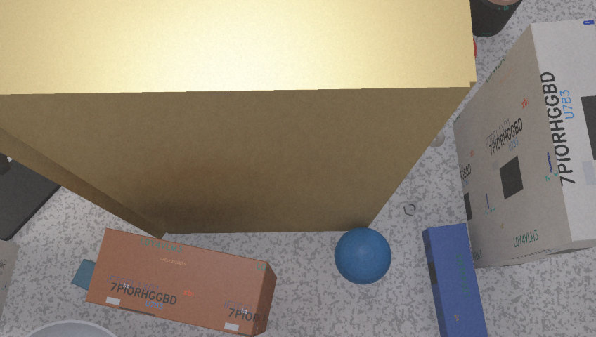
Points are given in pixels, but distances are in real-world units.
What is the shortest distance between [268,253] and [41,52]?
49.5 centimetres

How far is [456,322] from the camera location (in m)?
0.693

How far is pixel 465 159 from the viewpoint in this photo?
0.743 m

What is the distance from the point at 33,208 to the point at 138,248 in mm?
292

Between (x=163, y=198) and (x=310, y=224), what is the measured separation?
0.212 m

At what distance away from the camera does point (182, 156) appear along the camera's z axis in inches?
15.62

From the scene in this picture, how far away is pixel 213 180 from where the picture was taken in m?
0.469

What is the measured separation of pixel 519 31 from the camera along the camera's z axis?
819 millimetres

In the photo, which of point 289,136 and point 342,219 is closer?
point 289,136

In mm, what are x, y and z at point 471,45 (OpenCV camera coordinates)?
(82, -58, 289)

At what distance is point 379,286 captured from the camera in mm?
741

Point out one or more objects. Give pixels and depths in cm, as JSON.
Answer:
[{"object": "box", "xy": [533, 149], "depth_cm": 53.8}, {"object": "ball", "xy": [363, 255], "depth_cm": 68.3}]

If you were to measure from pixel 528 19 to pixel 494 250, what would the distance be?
1.132 feet

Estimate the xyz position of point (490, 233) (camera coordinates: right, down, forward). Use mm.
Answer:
(212, 71, 672)

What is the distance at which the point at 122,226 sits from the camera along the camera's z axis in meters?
0.759

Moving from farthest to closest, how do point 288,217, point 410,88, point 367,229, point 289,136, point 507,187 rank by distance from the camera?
point 367,229, point 288,217, point 507,187, point 289,136, point 410,88

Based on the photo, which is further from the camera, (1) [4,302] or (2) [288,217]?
(1) [4,302]

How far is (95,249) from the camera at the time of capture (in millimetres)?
753
